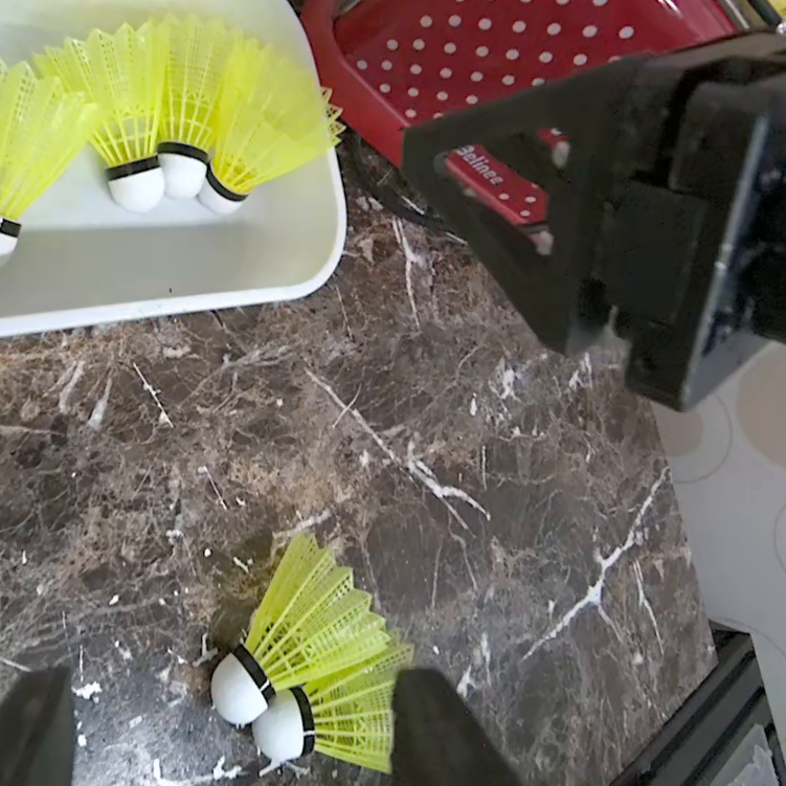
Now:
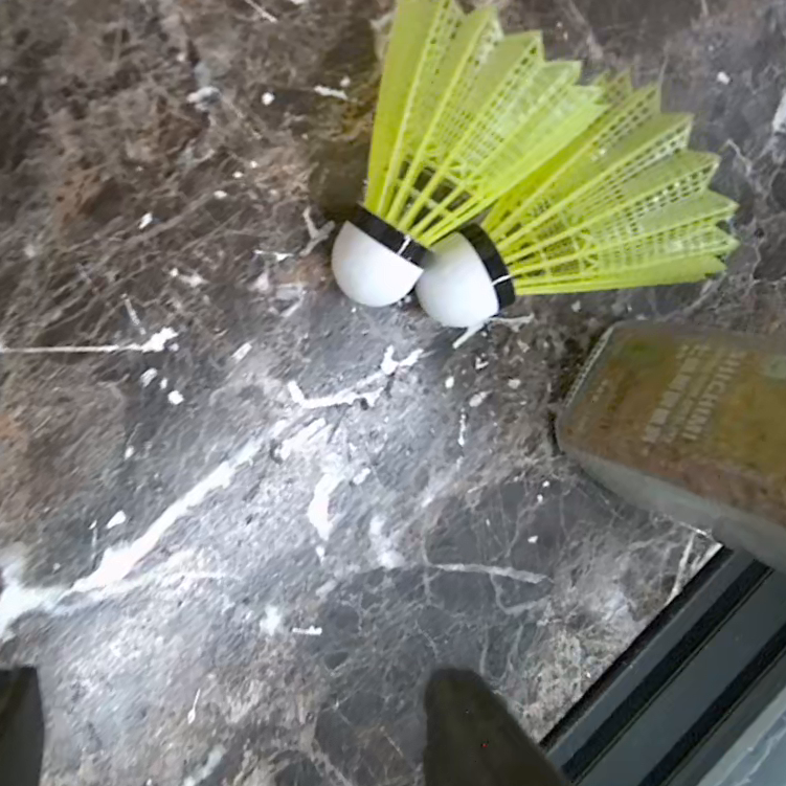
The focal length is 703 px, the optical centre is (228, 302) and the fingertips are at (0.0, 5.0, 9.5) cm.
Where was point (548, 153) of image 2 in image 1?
[354, 661]
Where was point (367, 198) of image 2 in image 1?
[249, 643]
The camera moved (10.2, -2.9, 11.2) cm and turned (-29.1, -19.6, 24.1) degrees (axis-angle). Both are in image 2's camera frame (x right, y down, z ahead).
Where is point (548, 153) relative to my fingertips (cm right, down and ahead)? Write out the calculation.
Same point in image 1: (354, 661)
Lens distortion: small, but non-square pixels can throw off triangulation
Depth ≈ 19.1 cm
Right of the camera ≈ 8.7 cm
Down from the camera ≈ -3.8 cm
Offset = (right, down, depth) - fingertips = (8.7, -3.8, 19.1) - (0.0, 5.0, 9.5) = (8.7, -8.8, 9.6) cm
Between the fingers? no
